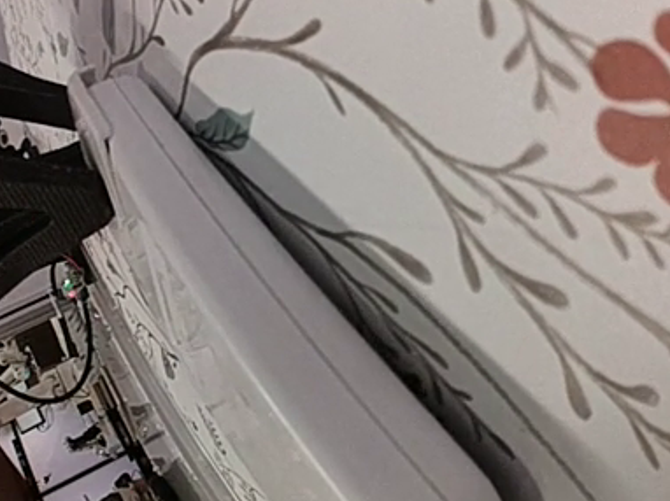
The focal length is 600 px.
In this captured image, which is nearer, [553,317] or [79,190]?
[553,317]

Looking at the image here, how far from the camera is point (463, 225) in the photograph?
0.201 feet

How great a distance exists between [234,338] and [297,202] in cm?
2.5

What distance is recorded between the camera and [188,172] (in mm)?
98

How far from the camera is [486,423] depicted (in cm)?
7.1

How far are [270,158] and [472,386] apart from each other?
48mm

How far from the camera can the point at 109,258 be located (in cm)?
31.5

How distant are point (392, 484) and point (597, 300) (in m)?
0.031

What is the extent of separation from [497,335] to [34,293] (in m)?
0.844

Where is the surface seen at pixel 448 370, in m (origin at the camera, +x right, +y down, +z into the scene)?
(0.014, 0.015, 0.073)

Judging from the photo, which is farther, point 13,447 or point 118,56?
point 13,447

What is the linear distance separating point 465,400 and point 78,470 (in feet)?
14.344

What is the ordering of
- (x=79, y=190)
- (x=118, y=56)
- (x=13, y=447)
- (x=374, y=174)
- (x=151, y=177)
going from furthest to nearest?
(x=13, y=447) → (x=118, y=56) → (x=79, y=190) → (x=151, y=177) → (x=374, y=174)

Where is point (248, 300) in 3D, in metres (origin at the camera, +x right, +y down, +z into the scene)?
(-0.012, 0.007, 0.080)

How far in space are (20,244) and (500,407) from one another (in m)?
0.130

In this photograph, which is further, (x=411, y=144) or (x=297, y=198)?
(x=297, y=198)

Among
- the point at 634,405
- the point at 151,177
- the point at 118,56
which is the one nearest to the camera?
the point at 634,405

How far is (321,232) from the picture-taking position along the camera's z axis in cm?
8.9

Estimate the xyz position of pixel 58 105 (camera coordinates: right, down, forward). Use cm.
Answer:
(-7.7, -4.0, 15.1)

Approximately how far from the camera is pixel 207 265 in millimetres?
85

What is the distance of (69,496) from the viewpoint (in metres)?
3.643

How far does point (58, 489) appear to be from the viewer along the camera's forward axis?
367.7 centimetres

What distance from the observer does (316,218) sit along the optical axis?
0.290 ft
